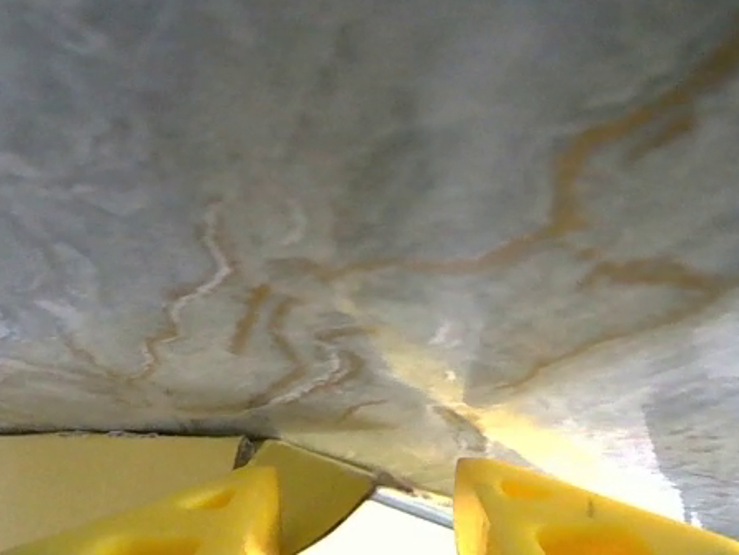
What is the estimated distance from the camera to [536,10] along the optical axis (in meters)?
0.028

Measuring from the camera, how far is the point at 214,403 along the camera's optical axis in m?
0.105

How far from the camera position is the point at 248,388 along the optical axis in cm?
9.3

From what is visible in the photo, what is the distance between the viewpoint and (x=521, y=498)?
0.082 meters

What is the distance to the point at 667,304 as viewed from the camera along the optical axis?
5.0cm

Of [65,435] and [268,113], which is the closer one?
[268,113]

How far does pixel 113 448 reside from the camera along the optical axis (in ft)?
0.445

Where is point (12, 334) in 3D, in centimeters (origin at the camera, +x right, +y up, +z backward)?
(-4.9, -0.8, -8.8)

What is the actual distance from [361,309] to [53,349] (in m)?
0.054

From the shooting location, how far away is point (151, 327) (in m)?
0.075

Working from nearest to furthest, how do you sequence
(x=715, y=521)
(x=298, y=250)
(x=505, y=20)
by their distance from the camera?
(x=505, y=20)
(x=298, y=250)
(x=715, y=521)

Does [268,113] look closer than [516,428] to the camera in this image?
Yes

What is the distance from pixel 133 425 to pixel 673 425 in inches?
4.05

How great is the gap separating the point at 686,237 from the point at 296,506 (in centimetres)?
8.2

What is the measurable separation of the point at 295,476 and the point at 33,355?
0.046 meters

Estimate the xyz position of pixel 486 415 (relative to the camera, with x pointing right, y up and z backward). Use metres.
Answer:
(0.015, -0.018, -0.085)

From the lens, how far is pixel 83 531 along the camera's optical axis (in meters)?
0.072

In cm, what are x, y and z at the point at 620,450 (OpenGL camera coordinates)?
(3.4, -2.4, -9.0)

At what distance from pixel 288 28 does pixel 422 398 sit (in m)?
0.060

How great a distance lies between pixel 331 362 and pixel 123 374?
0.127 ft

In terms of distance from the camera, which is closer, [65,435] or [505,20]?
[505,20]

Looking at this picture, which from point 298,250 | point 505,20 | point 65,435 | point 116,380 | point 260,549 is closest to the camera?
point 505,20

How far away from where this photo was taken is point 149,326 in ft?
0.245
